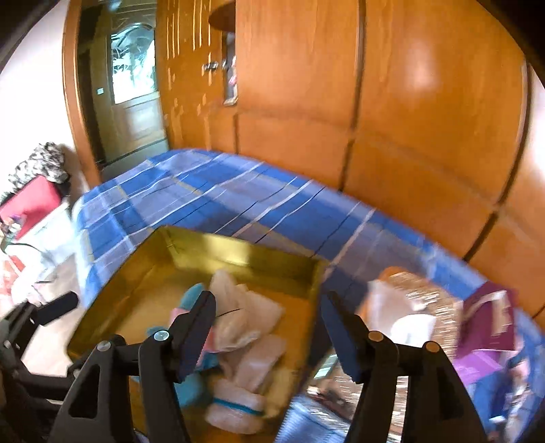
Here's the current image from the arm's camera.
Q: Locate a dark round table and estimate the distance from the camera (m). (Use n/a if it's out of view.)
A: n/a
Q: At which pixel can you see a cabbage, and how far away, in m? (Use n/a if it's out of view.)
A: n/a
Q: Find the gold tray. Give the pixel, then the depth in m. (Use n/a if it's out of view.)
A: <129, 293>, 0.276 meters
Q: The spot at pixel <268, 225> or the spot at pixel <242, 383>: which one is farther away from the camera?
A: spot at pixel <268, 225>
